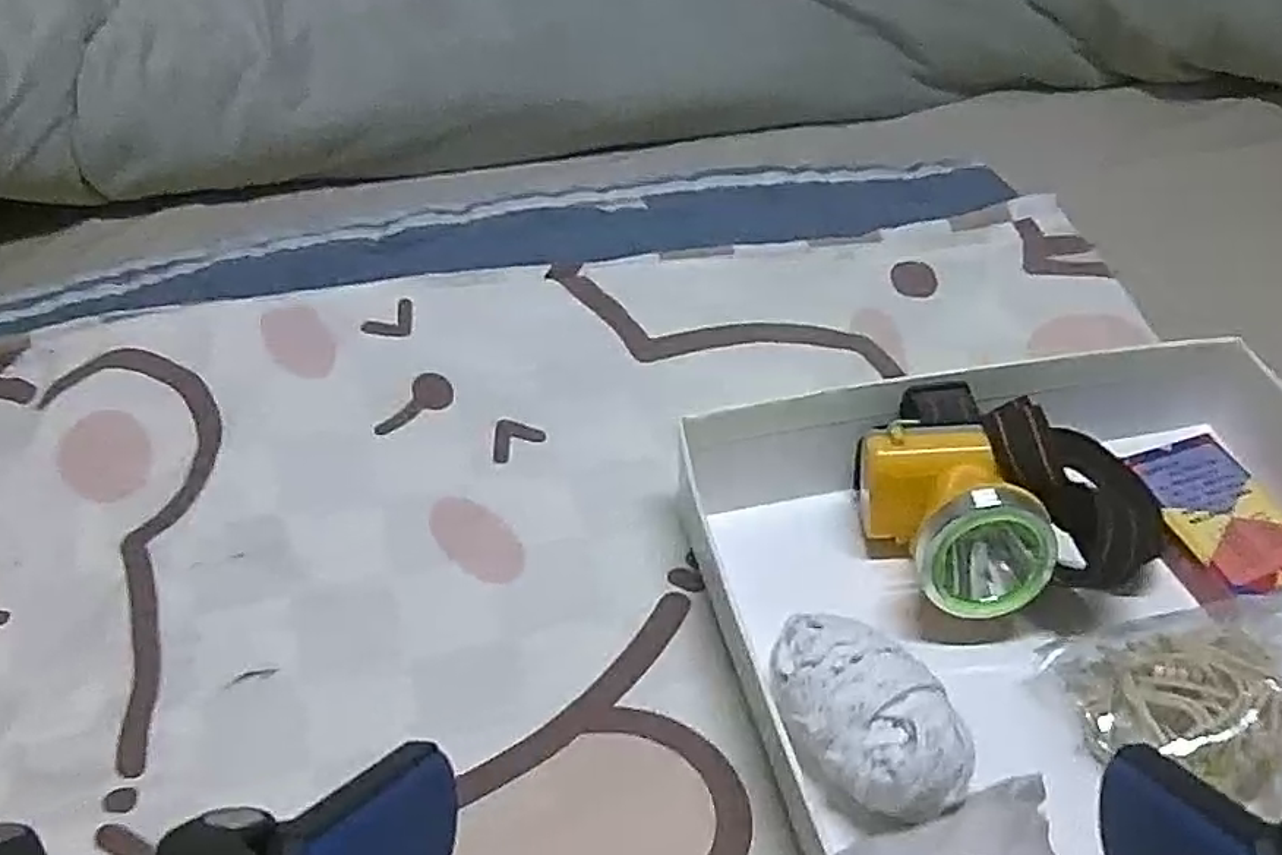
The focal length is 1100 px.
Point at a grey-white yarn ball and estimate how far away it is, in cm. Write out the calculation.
Location: (868, 731)
Edges: (779, 628), (951, 809)
Size in the image = √((951 - 779)² + (809 - 628)²) = 250 px
Actual size ≈ 8.1 cm
Depth = focal length · actual size / size in the image = 1100 · 8.1 / 250 = 35.6 cm
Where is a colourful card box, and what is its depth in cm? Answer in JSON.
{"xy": [1234, 526], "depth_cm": 42.9}
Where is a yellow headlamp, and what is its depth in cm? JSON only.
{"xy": [949, 526], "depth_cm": 36.5}
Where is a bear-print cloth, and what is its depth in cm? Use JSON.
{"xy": [122, 548], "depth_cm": 38.0}
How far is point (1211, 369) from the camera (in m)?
0.479
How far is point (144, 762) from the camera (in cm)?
32.3
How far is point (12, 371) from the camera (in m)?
0.418
